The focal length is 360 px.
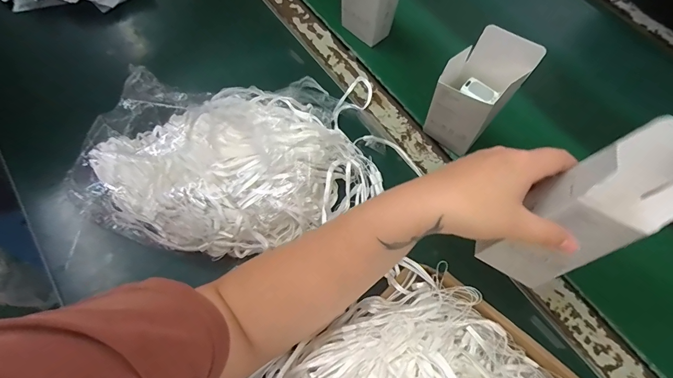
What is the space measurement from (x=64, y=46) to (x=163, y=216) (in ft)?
1.517

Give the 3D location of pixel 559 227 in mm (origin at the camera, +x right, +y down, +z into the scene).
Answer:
(152, 27, 248)

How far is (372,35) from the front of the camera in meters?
0.512

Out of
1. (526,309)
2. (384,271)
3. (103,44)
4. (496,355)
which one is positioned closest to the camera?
(384,271)

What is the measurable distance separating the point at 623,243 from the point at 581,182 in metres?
0.058

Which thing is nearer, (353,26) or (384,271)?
(384,271)

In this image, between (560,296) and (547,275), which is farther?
(560,296)

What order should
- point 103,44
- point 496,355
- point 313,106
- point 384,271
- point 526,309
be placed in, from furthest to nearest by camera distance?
1. point 103,44
2. point 313,106
3. point 526,309
4. point 496,355
5. point 384,271

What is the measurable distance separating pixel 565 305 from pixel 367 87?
1.116 ft

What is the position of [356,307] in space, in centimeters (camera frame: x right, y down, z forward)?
(1.9, 11.4, 34.9)

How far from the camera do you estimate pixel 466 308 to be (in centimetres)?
33.8

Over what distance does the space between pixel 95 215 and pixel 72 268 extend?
6.0cm

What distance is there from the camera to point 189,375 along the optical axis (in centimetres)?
24.2

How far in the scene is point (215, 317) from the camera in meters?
0.272

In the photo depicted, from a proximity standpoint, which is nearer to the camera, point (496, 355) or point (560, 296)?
point (496, 355)

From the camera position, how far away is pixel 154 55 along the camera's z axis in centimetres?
62.0

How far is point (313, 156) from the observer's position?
39.3 centimetres

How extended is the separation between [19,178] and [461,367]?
2.475 ft

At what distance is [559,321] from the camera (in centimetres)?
37.2

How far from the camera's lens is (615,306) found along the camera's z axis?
47.0cm

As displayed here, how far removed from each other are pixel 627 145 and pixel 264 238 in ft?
0.999

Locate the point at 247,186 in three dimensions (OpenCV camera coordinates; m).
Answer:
(-0.085, -0.003, 0.347)

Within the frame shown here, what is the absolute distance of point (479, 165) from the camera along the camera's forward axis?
0.254m
